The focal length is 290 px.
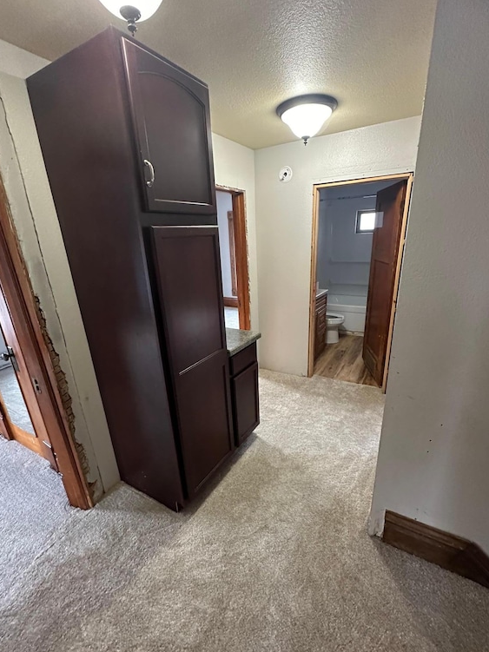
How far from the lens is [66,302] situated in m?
1.54

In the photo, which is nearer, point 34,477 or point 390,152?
point 34,477

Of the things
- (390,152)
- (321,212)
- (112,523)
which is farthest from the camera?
(321,212)

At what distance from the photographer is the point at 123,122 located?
112 cm

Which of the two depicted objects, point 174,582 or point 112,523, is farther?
point 112,523

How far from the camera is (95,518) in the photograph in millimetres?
1664

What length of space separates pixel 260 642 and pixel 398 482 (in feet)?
2.91

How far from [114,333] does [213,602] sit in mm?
1316

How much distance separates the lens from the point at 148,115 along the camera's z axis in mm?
1189

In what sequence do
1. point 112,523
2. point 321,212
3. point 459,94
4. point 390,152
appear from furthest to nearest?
point 321,212 > point 390,152 > point 112,523 > point 459,94

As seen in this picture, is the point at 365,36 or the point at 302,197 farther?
the point at 302,197

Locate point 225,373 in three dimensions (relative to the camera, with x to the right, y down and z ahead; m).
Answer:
(-0.12, 0.31, 1.84)

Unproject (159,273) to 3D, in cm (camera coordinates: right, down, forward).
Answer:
(-36, -22, 127)

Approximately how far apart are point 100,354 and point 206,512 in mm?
1106

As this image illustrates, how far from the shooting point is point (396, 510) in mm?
1406

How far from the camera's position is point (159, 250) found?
4.13ft

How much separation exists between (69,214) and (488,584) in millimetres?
2516

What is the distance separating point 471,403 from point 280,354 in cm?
232

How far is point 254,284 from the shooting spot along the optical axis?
10.7ft

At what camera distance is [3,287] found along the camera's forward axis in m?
1.43

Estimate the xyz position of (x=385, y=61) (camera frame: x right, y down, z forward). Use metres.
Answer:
(0.69, -1.30, 1.51)

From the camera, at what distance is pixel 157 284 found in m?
1.28

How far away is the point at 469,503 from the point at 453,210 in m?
1.22
